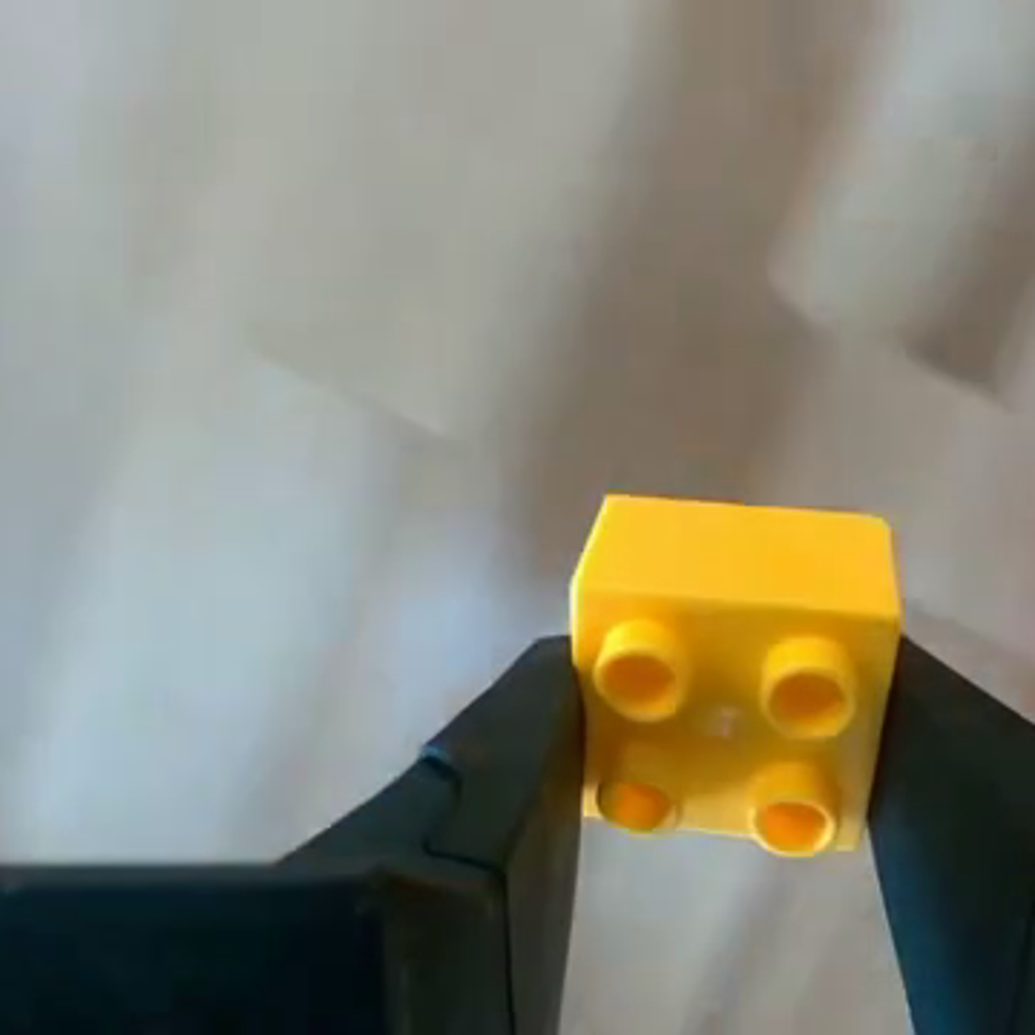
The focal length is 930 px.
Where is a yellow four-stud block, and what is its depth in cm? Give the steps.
Location: (737, 648)
Endpoints: (718, 836), (744, 506)
Span in pixels = sqrt((744 - 718)^2 + (836 - 506)^2) = 331 px
True span: about 3.4 cm
Depth = focal length * true span / span in pixels = 930 * 3.4 / 331 = 9.6 cm
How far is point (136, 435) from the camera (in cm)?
19.1
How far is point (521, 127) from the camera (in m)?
0.172
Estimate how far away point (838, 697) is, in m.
0.087
